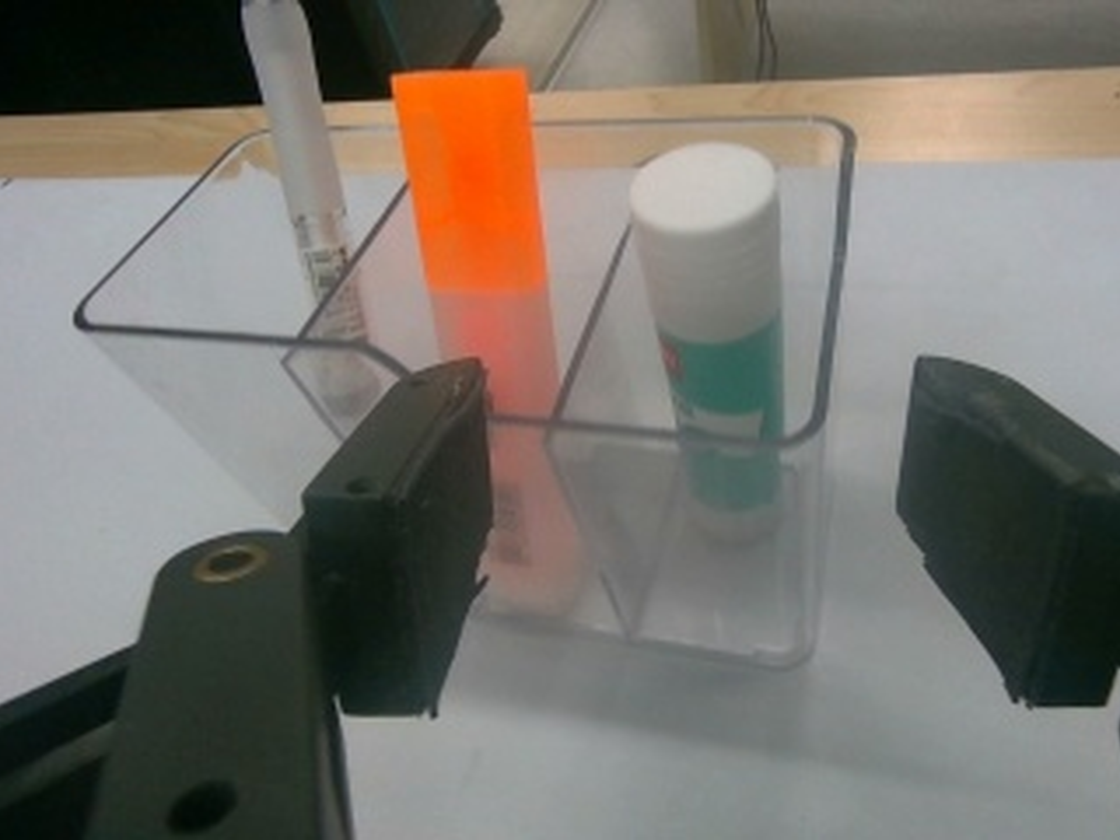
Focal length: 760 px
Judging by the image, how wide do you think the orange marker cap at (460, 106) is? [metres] 0.023 m
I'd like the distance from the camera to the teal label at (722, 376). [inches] 5.8 in
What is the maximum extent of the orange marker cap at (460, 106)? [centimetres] 3.8 cm
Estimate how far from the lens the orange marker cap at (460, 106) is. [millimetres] 132 mm
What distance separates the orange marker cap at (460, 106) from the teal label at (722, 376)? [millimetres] 68 mm
